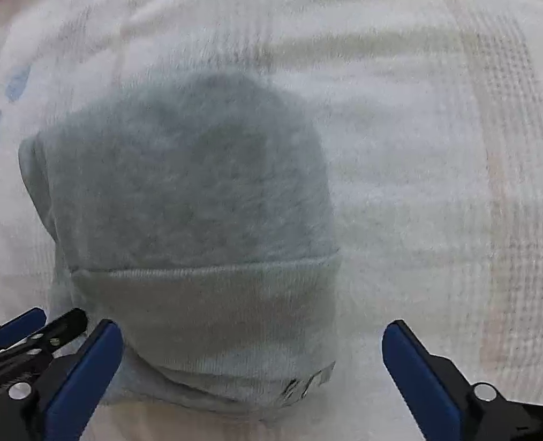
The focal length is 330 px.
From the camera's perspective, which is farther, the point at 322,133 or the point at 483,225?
the point at 322,133

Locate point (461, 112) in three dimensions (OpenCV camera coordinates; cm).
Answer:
(13.5, -7.7, 19.7)

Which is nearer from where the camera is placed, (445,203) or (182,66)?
(445,203)

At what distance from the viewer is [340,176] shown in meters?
0.21

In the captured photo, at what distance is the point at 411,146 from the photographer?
203 millimetres

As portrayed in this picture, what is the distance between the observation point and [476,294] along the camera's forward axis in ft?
0.60

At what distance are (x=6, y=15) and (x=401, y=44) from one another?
0.69 m

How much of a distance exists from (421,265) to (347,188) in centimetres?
6.9

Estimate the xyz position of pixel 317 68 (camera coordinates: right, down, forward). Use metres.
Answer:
(0.035, -0.111, 0.224)

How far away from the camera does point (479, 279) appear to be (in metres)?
0.18

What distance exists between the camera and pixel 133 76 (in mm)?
282

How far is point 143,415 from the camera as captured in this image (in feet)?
0.83

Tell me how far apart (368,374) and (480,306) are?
0.292 feet

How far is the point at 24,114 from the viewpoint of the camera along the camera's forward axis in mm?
336

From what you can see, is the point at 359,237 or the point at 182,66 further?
the point at 182,66

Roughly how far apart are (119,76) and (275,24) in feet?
0.53

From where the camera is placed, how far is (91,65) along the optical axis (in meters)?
0.30
